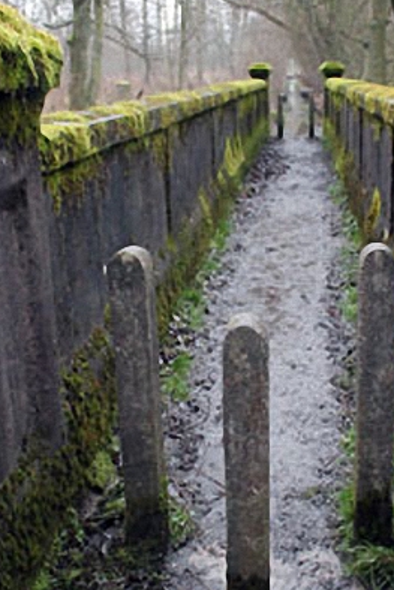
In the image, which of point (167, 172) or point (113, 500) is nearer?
point (113, 500)

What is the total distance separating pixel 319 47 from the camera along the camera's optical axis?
25804mm

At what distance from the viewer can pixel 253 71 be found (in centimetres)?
2131

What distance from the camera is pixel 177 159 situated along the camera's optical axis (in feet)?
23.5

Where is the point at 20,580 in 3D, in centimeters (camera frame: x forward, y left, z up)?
(305, 63, -103)

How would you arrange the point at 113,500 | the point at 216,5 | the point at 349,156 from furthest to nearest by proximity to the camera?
the point at 216,5 > the point at 349,156 > the point at 113,500

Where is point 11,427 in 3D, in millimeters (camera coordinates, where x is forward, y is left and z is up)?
(3025, 658, -471)

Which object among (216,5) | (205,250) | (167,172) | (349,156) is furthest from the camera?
(216,5)

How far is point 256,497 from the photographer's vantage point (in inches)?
117

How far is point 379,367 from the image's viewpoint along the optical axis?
3.37m

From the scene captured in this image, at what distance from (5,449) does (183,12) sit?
2595cm

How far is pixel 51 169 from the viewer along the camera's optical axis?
11.9 ft

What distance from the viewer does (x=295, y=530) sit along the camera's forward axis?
3746 mm

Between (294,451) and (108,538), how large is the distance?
124cm

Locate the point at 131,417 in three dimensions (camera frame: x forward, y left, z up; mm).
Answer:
(3484, 270, -501)

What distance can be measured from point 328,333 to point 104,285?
2.04 meters

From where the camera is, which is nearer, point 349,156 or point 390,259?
point 390,259

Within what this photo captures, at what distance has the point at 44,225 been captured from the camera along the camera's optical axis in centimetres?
340

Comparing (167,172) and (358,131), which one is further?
(358,131)

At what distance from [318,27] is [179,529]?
2390 cm

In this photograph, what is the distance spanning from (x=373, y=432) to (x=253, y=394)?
2.48ft

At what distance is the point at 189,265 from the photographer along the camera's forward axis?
7171 millimetres

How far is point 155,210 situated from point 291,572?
3.24 m
